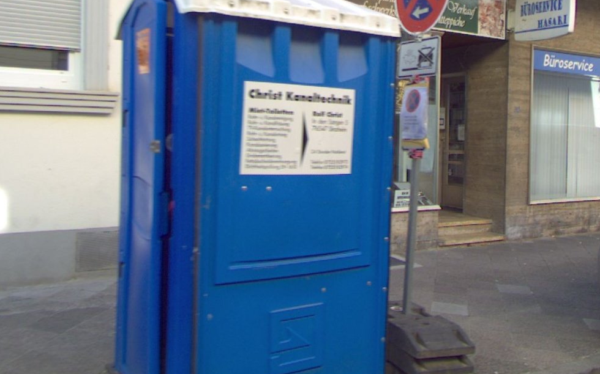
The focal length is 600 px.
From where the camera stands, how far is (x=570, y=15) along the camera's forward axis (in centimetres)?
858

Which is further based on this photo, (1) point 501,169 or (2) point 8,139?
(1) point 501,169

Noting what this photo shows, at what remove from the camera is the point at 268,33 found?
2.70 m

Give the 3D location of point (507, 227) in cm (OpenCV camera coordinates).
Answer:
(279, 52, 816)

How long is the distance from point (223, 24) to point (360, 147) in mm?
935

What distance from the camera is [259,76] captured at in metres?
2.69

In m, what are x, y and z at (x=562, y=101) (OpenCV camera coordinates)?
(4.13, -1.29, 9.43)

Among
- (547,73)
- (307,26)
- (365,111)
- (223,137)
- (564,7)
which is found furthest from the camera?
(547,73)

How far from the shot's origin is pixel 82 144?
5388 millimetres

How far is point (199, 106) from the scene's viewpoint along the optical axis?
2.57 metres

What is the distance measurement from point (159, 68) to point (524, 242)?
20.0ft

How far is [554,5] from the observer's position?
284 inches

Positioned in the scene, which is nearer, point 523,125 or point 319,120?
point 319,120

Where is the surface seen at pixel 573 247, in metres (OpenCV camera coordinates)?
(3.36, 0.70, 7.47)

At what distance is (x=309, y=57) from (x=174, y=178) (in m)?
0.84

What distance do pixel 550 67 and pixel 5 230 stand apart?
7.86 meters

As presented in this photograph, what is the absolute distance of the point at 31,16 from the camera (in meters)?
5.25

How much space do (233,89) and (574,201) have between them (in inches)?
300

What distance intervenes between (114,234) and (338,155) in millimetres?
3305

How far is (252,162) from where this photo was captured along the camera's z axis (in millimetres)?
2704

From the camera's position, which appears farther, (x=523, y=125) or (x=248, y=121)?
(x=523, y=125)

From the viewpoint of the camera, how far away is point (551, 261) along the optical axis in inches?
267

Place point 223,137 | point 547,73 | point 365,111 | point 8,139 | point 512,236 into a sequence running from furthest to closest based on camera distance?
point 547,73 > point 512,236 > point 8,139 > point 365,111 > point 223,137
